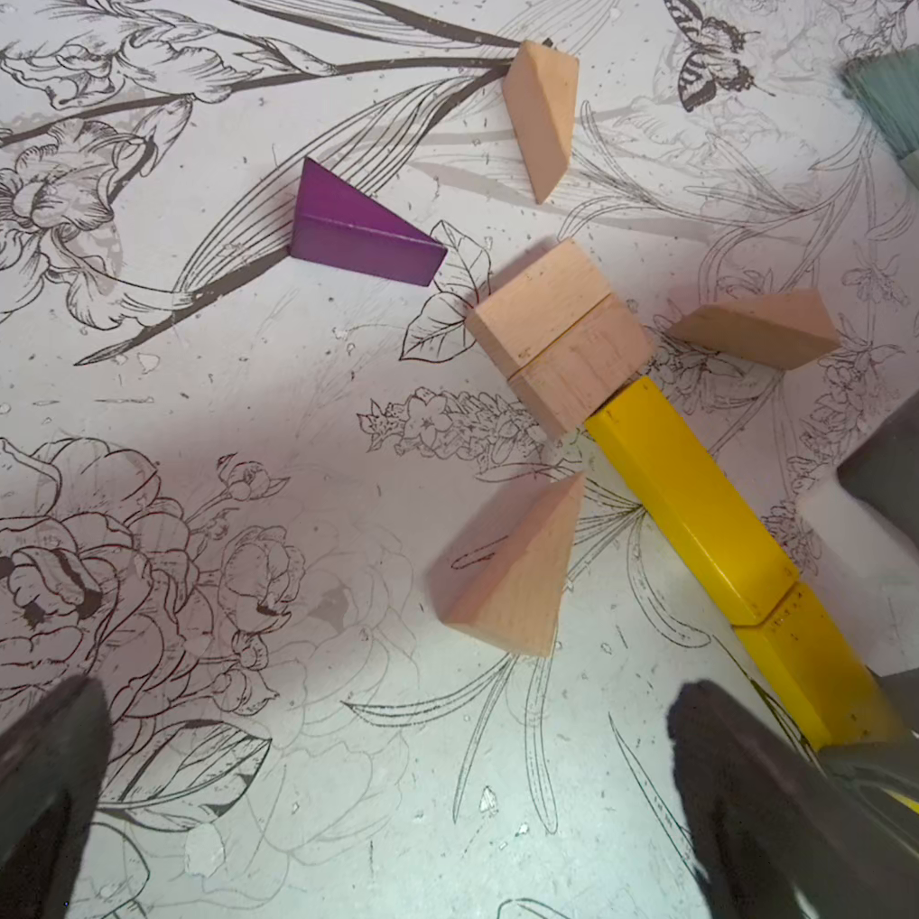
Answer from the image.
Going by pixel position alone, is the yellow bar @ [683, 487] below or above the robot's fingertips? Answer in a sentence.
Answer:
In the frame, the yellow bar @ [683, 487] is above the robot's fingertips.
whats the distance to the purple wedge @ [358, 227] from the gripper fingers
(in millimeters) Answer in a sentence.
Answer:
The Euclidean distance from the gripper fingertips to the purple wedge @ [358, 227] is 163 mm.
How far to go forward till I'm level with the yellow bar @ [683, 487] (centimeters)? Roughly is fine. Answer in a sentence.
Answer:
For the fingertips to be even with the yellow bar @ [683, 487], the arm must advance 13 cm.
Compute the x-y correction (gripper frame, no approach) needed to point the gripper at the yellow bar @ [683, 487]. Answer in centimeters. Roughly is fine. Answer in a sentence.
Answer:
To center the yellow bar @ [683, 487] on the tool axis, the gripper moves 11 cm right and 6 cm down.
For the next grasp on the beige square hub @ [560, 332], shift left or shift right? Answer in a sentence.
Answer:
Compared with the jaws, the beige square hub @ [560, 332] is off to the right.
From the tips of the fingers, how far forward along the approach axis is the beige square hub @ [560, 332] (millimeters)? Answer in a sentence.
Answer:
Looking down the gripper's axis, the fingertips are behind the beige square hub @ [560, 332] by 164 mm.
